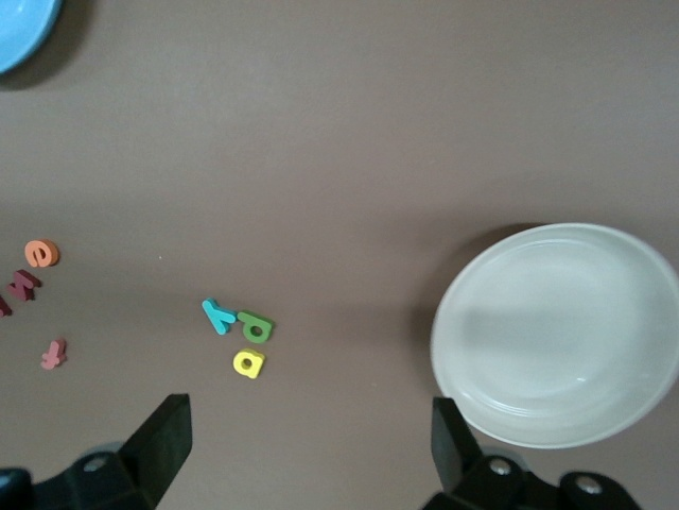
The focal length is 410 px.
how far between the round cream-beige plate at x=557, y=335 and point x=40, y=122
(in centimeters) Just the number. If it isn't there, say 'NOT_FOUND'.
Answer: 47.6
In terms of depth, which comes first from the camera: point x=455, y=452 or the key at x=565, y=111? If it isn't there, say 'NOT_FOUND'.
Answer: NOT_FOUND
